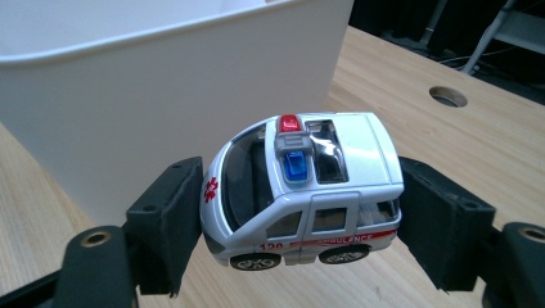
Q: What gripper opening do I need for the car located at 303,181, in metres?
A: 0.06
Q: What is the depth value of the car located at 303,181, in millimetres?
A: 75
